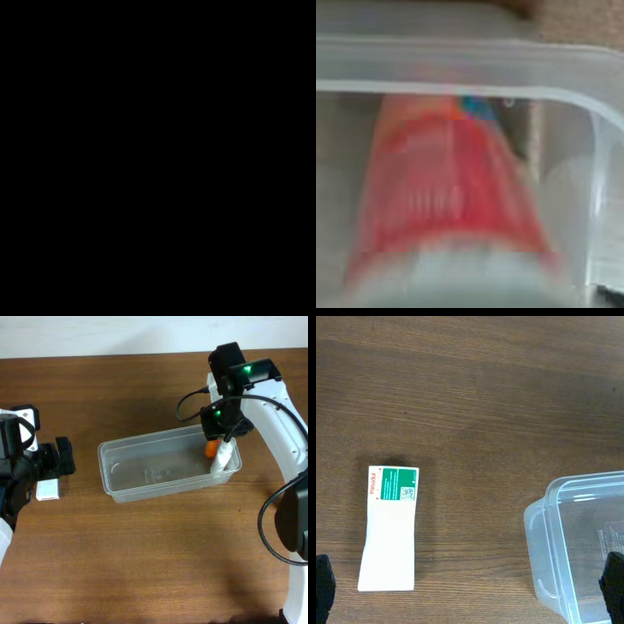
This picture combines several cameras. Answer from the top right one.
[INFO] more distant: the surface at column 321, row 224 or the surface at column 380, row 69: surface at column 321, row 224
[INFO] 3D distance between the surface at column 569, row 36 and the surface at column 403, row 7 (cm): 4.7
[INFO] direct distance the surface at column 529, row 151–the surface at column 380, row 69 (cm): 10.9
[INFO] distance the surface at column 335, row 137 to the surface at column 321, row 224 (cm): 3.0
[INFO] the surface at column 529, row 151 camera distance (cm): 20.2
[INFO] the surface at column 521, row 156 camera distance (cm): 20.2
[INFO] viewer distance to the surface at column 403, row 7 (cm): 18.5
